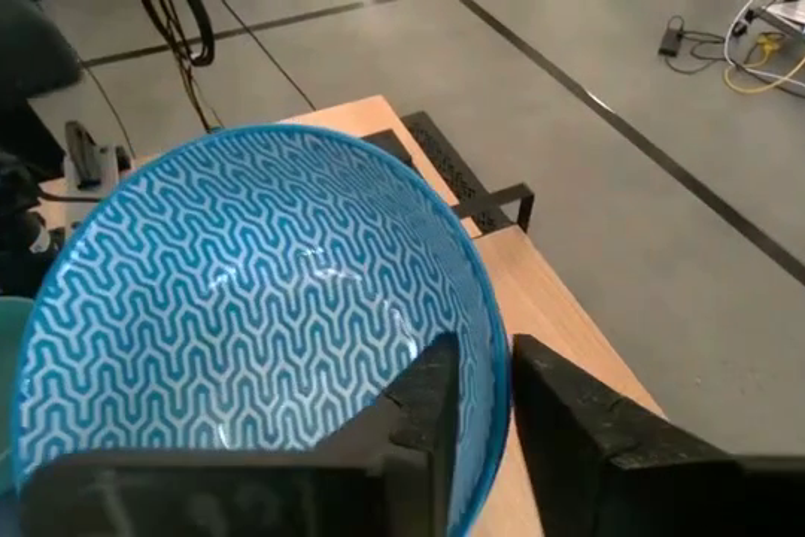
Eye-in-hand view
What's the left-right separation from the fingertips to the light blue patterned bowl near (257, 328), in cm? 6.7 centimetres to the left
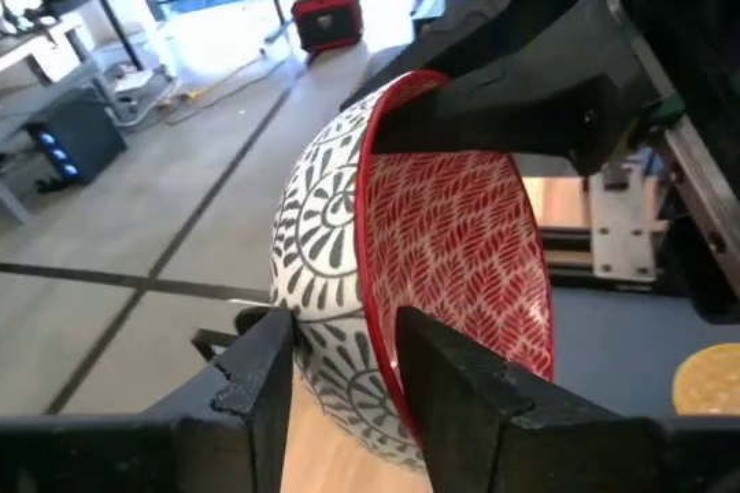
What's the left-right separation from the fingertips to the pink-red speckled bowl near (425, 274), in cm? 3.3 centimetres to the right
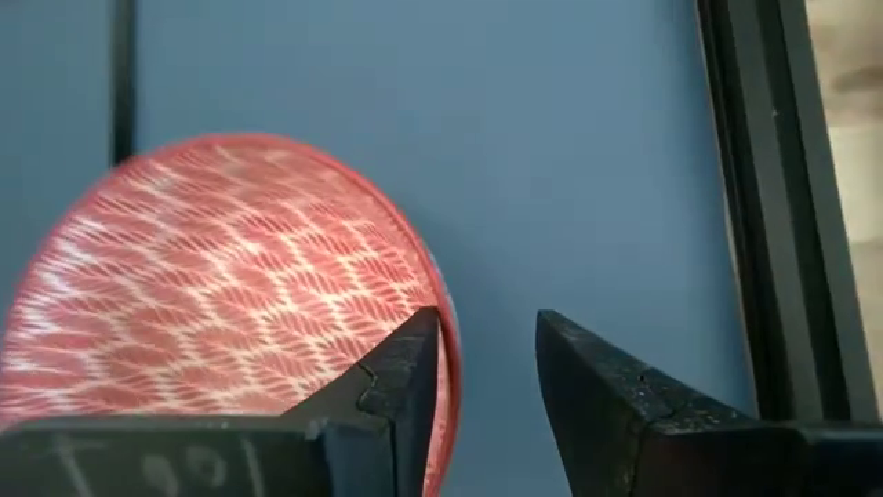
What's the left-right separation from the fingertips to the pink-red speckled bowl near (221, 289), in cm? 8.9 centimetres to the left
